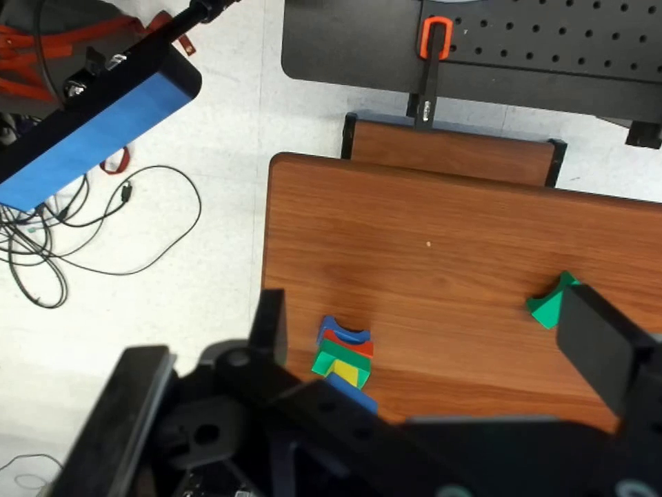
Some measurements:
Which is the closer of the two, the spot at pixel (635, 220) or the spot at pixel (138, 197)?
Answer:
the spot at pixel (635, 220)
Which is nearer in depth, the spot at pixel (525, 195) or the spot at pixel (152, 72)?
Answer:
the spot at pixel (152, 72)
From the camera's point of view, is the black bench located at (354, 41) more than 240 mm away?
Answer:
yes
Note to self: check how much farther the spot at pixel (243, 177) is from the camera than the spot at pixel (565, 48). A rough figure will do.
Answer:
896 mm
How far is the black bench located at (354, 41) away from the spot at pixel (243, 177)? A rough figure will do.
Answer:
899 mm
